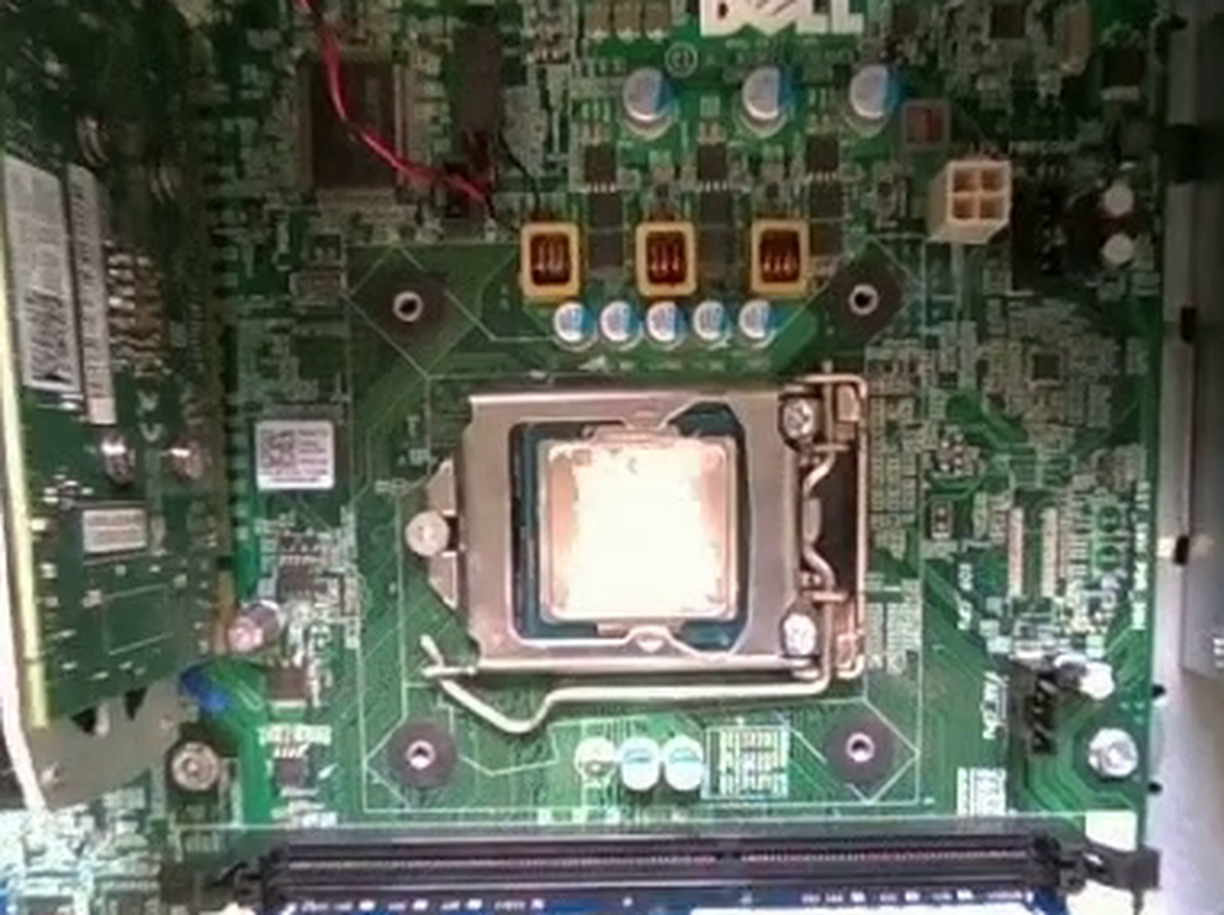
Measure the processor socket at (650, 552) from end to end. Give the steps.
Physical size: about 7.3 cm
Edge pixels: (427, 565), (863, 541)
Apparent size = sqrt((863 - 427)^2 + (565 - 541)^2) = 437 px
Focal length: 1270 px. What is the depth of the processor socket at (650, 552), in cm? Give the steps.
Depth = focal length * physical size / apparent size = 1270 * 7.3 / 437 = 21.2 cm
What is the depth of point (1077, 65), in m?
0.204
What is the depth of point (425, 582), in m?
0.215
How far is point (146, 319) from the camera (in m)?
0.177
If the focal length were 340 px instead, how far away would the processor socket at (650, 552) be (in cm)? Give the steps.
Depth = focal length * physical size / apparent size = 340 * 7.3 / 437 = 5.7 cm
